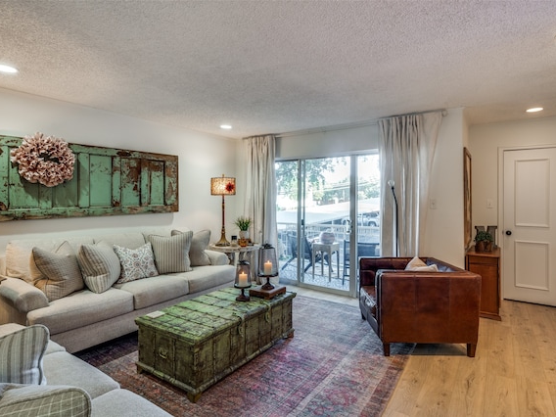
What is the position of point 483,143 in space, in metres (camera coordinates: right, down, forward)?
(2.81, -0.89, 4.23)

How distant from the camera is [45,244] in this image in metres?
3.11

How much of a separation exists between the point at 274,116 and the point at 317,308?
2.45 metres

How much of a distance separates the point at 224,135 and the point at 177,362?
12.2ft

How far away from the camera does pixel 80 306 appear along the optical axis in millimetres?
2662

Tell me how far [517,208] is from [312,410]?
3.80 meters

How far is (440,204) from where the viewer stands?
12.0ft

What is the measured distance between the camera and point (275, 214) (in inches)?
197

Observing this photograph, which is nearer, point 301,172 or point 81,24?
point 81,24

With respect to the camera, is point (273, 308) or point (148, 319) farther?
point (273, 308)

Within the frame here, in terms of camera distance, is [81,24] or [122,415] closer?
[122,415]

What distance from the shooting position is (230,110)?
365cm

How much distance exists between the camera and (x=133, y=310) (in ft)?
9.94

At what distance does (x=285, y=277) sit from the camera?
202 inches

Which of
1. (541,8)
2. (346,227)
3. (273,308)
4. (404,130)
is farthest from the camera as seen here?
(346,227)

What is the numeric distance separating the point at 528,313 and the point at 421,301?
212 cm

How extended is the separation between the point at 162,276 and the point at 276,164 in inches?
100

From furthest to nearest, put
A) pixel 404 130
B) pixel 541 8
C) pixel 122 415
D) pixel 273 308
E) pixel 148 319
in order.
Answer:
pixel 404 130, pixel 273 308, pixel 148 319, pixel 541 8, pixel 122 415

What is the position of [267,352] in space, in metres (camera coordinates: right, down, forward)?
(-0.09, 1.26, 2.76)

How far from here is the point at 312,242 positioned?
15.9 ft

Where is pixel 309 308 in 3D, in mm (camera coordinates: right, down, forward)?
(397, 1243, 3888)

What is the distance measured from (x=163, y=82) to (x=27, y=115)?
4.89 ft

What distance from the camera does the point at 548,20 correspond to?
5.84 ft
